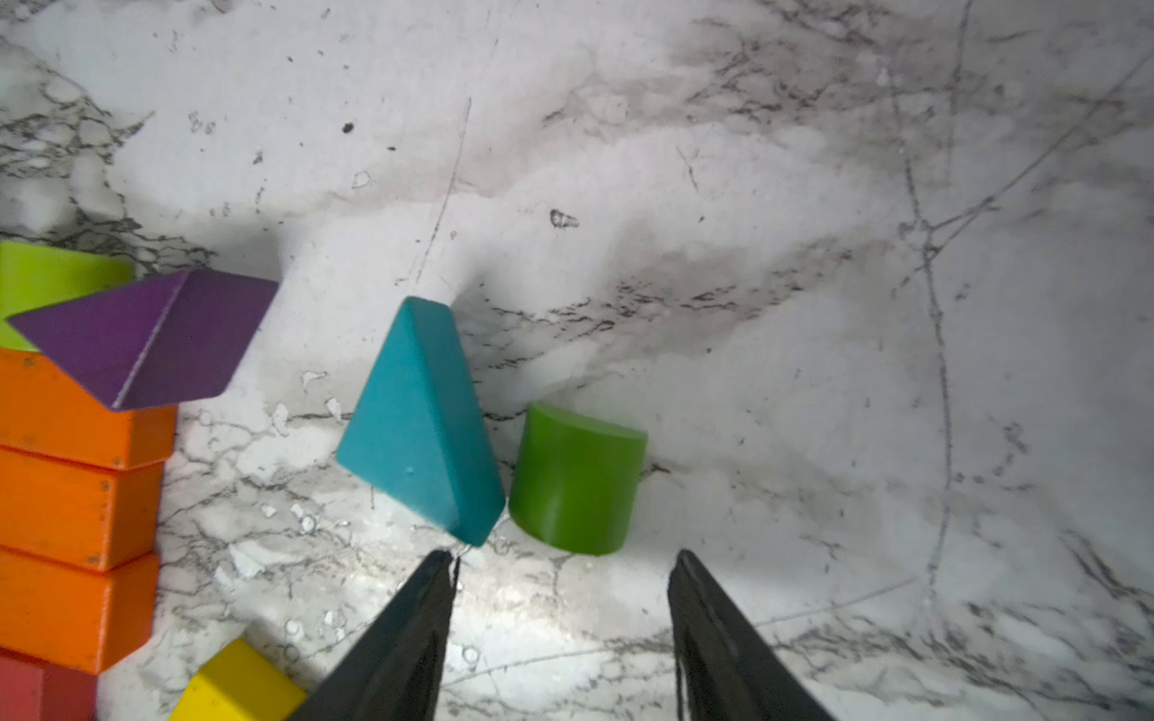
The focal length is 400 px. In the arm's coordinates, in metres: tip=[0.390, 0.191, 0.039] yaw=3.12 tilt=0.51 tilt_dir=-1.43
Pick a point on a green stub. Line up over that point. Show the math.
Green stub: pixel (583, 456)
Going straight down, the gripper lands at: (569, 563)
Error right in the image ≈ 0.003 m
Error up in the image ≈ 0.026 m
Image right, in the arm's axes = (cos(yaw), sin(yaw)) = (cos(3.12), sin(3.12)) = (-1.000, 0.022)
Image up, in the arm's axes = (-sin(yaw), cos(yaw)) = (-0.022, -1.000)
Move = error right × image right + error up × image up = 0.003 × (-1.000, 0.022) + 0.026 × (-0.022, -1.000) = (-0.004, -0.026) m
Goal = tip + move = (0.390, 0.191) + (-0.004, -0.026) = (0.386, 0.165) m
Distance to move = √((-0.004)² + (-0.026)²) = 0.026 m
Lined up already (within 0.02 m)? 0.026 ≥ 0.02, so no
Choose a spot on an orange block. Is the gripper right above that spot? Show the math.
Orange block: pixel (94, 629)
Going straight down, the gripper lands at: (569, 563)
Error right in the image ≈ -0.144 m
Error up in the image ≈ -0.028 m
Image right, in the arm's axes = (cos(yaw), sin(yaw)) = (cos(3.12), sin(3.12)) = (-1.000, 0.022)
Image up, in the arm's axes = (-sin(yaw), cos(yaw)) = (-0.022, -1.000)
Move = error right × image right + error up × image up = -0.144 × (-1.000, 0.022) + (-0.028) × (-0.022, -1.000) = (0.145, 0.025) m
Goal = tip + move = (0.390, 0.191) + (0.145, 0.025) = (0.535, 0.216) m
Distance to move = √(0.145² + 0.025²) = 0.147 m
Lined up (within 0.02 m)? 0.147 ≥ 0.02, so no
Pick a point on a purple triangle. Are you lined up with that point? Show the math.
Purple triangle: pixel (150, 341)
Going straight down, the gripper lands at: (569, 563)
Error right in the image ≈ -0.107 m
Error up in the image ≈ 0.053 m
Image right, in the arm's axes = (cos(yaw), sin(yaw)) = (cos(3.12), sin(3.12)) = (-1.000, 0.022)
Image up, in the arm's axes = (-sin(yaw), cos(yaw)) = (-0.022, -1.000)
Move = error right × image right + error up × image up = -0.107 × (-1.000, 0.022) + 0.053 × (-0.022, -1.000) = (0.106, -0.055) m
Goal = tip + move = (0.390, 0.191) + (0.106, -0.055) = (0.496, 0.136) m
Distance to move = √(0.106² + (-0.055)²) = 0.119 m
Lined up (within 0.02 m)? 0.119 ≥ 0.02, so no
